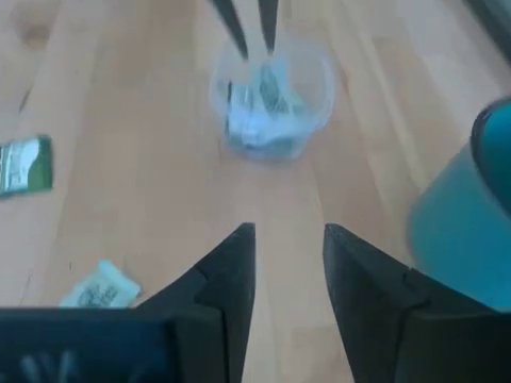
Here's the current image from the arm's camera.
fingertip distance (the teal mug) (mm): 126
